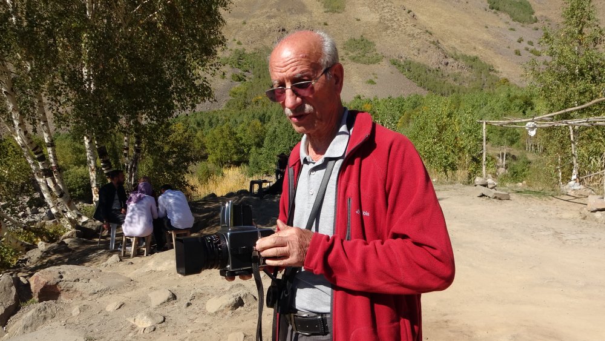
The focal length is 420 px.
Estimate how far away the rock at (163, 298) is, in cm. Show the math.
Endpoints: (149, 304), (175, 295)
Physical size ≈ 31.1 cm
Size in the image = sqrt((175 - 149)^2 + (304 - 295)^2) = 28 px
Depth = focal length * physical size / size in the image = 420 * 31.1 / 28 = 466.5 cm
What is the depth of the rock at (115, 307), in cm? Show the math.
Endpoints: (105, 309), (124, 302)
Physical size ≈ 22.5 cm
Size in the image = sqrt((124 - 105)^2 + (309 - 302)^2) = 20 px
Depth = focal length * physical size / size in the image = 420 * 22.5 / 20 = 472.5 cm
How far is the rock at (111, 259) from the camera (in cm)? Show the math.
Endpoints: (101, 264), (120, 258)
Physical size ≈ 33.2 cm
Size in the image = sqrt((120 - 101)^2 + (264 - 258)^2) = 20 px
Depth = focal length * physical size / size in the image = 420 * 33.2 / 20 = 697.2 cm
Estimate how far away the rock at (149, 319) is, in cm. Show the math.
Endpoints: (131, 322), (163, 315)
Physical size ≈ 32.6 cm
Size in the image = sqrt((163 - 131)^2 + (322 - 315)^2) = 33 px
Depth = focal length * physical size / size in the image = 420 * 32.6 / 33 = 414.9 cm
